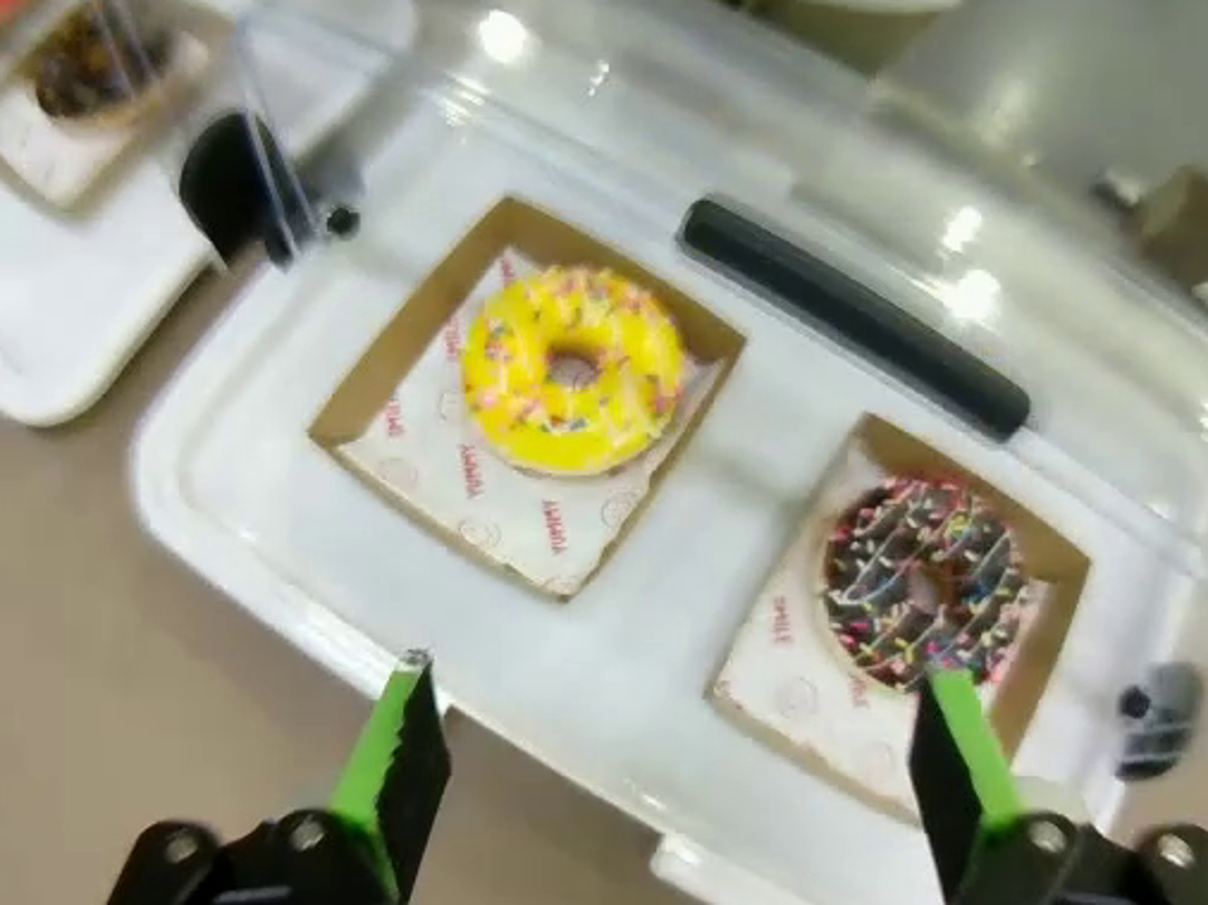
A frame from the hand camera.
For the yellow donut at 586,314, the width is 90 millimetres.
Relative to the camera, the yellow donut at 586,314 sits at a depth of 360 millimetres.
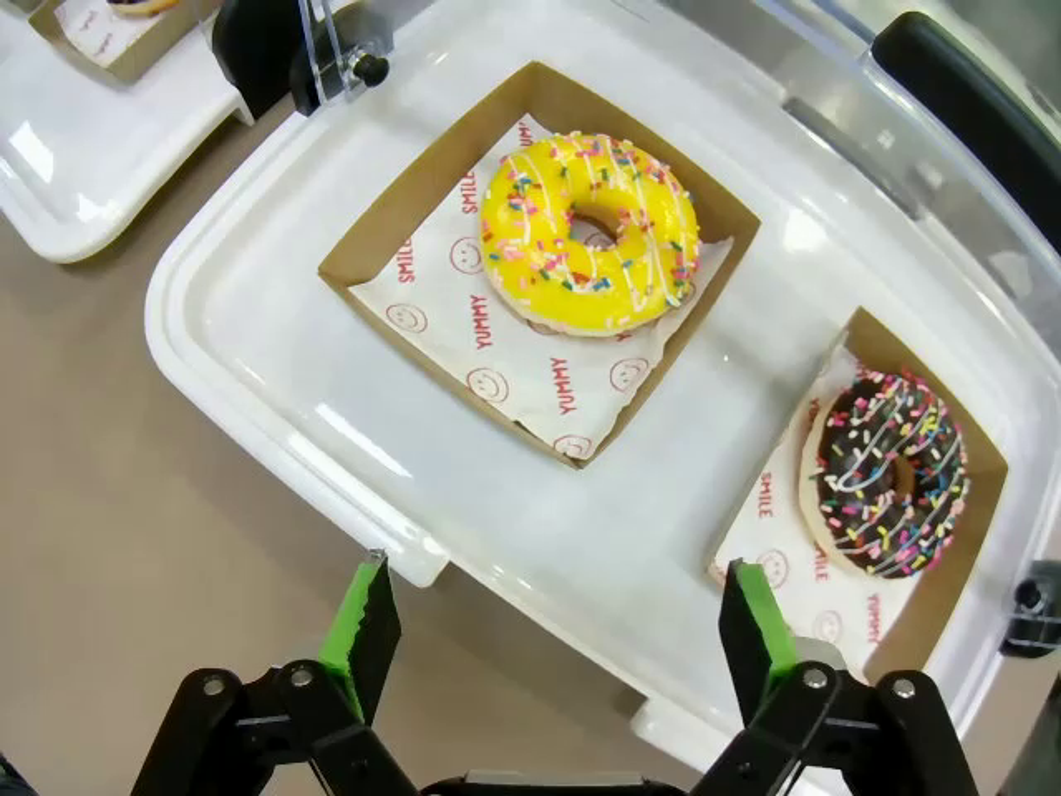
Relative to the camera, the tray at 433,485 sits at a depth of 242 millimetres.
